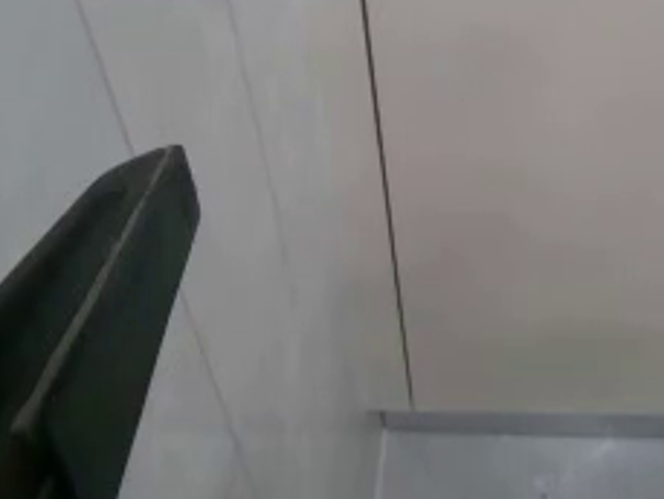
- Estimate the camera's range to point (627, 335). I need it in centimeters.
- About 61.1 cm.
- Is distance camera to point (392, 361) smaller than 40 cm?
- No.
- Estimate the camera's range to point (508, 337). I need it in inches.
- About 24.6 in.
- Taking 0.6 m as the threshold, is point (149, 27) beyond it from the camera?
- No.
